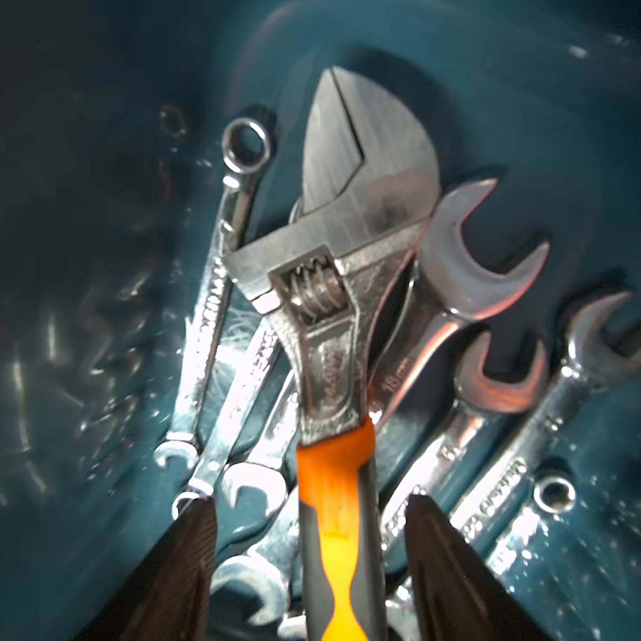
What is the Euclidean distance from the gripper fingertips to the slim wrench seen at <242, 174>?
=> 8.9 centimeters
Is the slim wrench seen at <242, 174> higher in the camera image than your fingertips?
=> yes
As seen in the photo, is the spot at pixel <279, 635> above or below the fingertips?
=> below
